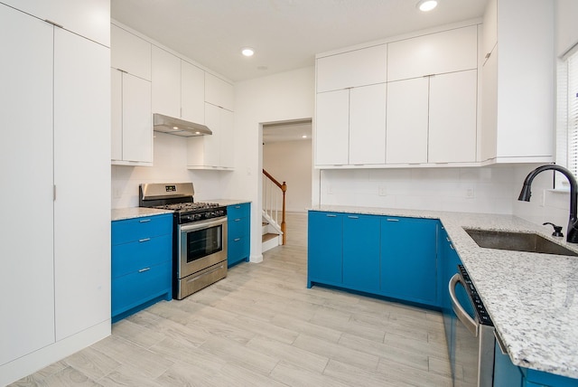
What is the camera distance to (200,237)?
3129mm

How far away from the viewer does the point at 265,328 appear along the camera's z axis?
2338 millimetres

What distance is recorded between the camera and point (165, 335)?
2.23 meters

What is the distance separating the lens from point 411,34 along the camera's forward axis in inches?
113

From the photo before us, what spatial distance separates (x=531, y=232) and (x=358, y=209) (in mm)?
1514

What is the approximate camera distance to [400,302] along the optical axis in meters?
2.86

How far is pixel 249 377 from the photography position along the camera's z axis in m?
1.76

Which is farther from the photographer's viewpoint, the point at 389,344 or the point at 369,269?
the point at 369,269

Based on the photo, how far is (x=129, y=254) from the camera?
8.04ft

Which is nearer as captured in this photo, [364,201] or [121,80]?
[121,80]

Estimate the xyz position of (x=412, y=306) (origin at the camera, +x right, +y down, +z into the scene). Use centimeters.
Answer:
(126, 116, 277)

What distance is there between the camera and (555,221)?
190 centimetres

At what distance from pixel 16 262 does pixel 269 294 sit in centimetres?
212

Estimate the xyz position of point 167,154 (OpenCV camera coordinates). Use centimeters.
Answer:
(-160, -52, 357)

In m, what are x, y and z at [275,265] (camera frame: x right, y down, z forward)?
(-0.20, 1.07, 4.04)

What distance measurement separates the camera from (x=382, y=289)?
2.84 meters

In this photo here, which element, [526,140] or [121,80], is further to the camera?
[121,80]

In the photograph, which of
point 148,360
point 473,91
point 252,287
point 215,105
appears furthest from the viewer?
point 215,105

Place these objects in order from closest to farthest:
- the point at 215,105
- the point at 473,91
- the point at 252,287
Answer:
the point at 473,91
the point at 252,287
the point at 215,105

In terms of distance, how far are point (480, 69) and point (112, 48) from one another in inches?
140

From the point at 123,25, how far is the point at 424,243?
368 centimetres

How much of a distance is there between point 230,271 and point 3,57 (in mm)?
3006

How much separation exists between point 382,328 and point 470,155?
1.85 meters
